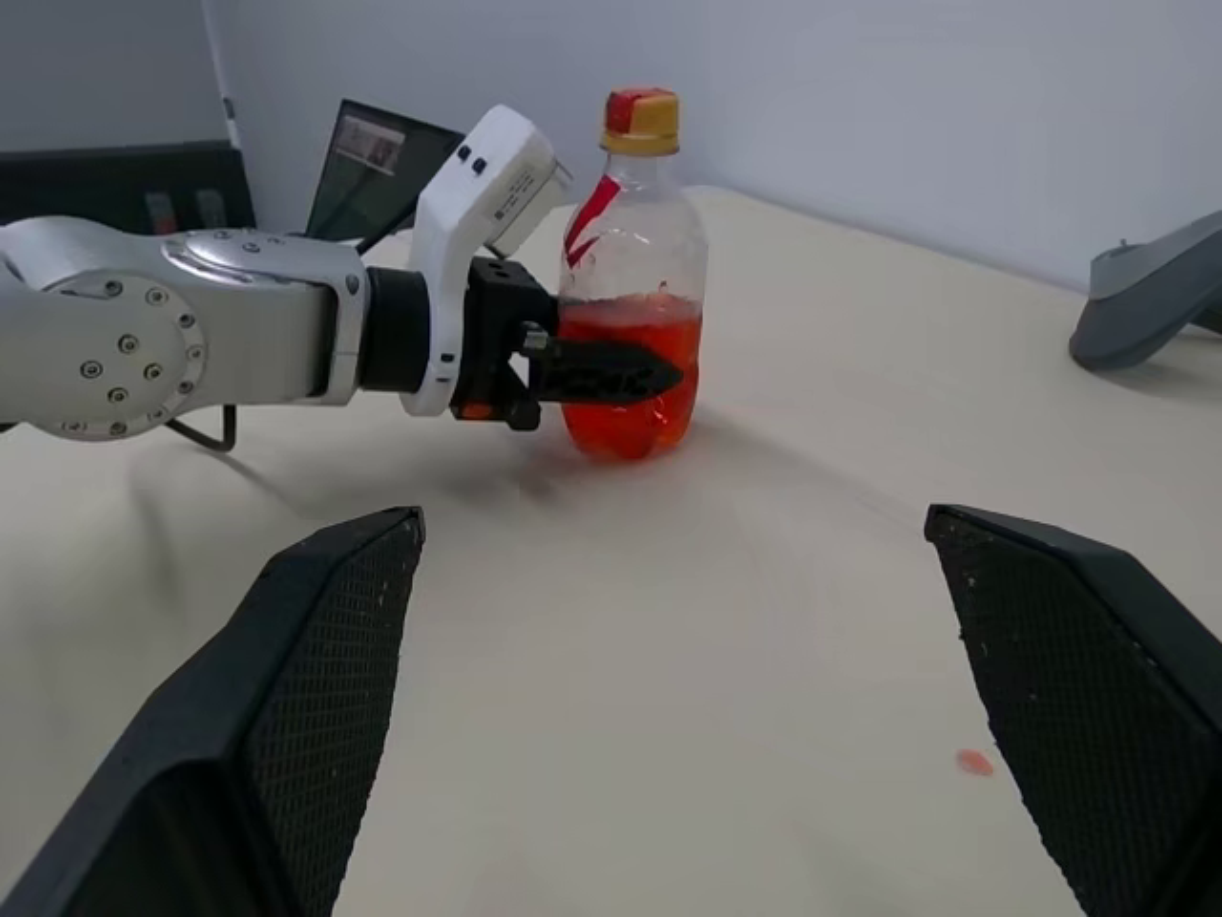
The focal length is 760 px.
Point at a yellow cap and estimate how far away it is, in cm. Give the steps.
Pixel: (642, 115)
Opposite edges: (606, 122), (678, 122)
Apparent size = 678 - 606 = 72 px
Actual size ≈ 2.8 cm
Distance = focal length · actual size / apparent size = 760 · 2.8 / 72 = 29.6 cm
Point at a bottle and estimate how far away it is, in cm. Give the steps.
Pixel: (634, 258)
Opposite edges: (624, 460), (642, 89)
Apparent size = √((642 - 624)² + (460 - 89)²) = 371 px
Actual size ≈ 15.8 cm
Distance = focal length · actual size / apparent size = 760 · 15.8 / 371 = 32.4 cm
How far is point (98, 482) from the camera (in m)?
0.345
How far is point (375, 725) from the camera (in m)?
0.083
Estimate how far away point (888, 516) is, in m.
0.326
